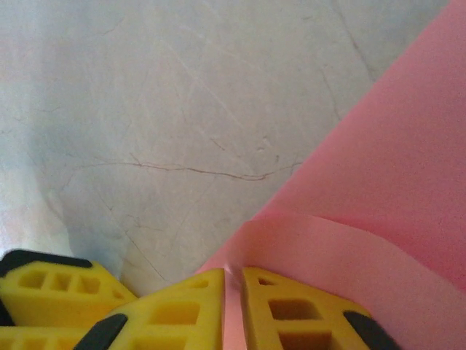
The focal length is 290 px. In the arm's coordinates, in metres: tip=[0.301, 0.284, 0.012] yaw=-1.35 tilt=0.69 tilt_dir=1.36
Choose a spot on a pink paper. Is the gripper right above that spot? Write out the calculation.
Pink paper: pixel (386, 176)
Spot straight below the gripper: (235, 282)
Error right in the image ≈ 0.042 m
Error up in the image ≈ 0.039 m
Image right, in the arm's axes = (cos(yaw), sin(yaw)) = (cos(-1.35), sin(-1.35)) = (0.219, -0.976)
Image up, in the arm's axes = (-sin(yaw), cos(yaw)) = (0.976, 0.219)
Move = error right · image right + error up · image up = 0.042 · (0.219, -0.976) + 0.039 · (0.976, 0.219) = (0.047, -0.032) m
Target = tip + move = (0.301, 0.284) + (0.047, -0.032) = (0.348, 0.252) m
Distance to move = √(0.047² + (-0.032)²) = 0.057 m
Lined up (within 0.02 m)? 0.057 ≥ 0.02, so no
